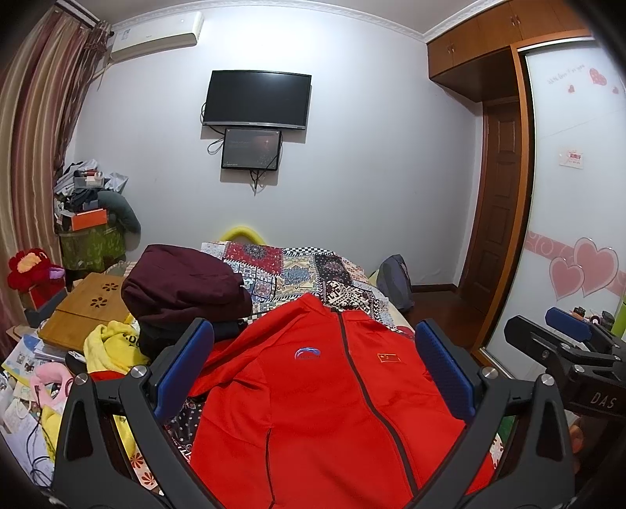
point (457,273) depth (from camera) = 2.182 meters.
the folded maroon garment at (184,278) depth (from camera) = 0.449 meters.
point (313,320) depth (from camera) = 0.617 meters.
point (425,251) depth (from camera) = 2.046 meters.
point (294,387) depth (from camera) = 0.392 meters.
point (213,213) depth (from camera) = 1.622 meters.
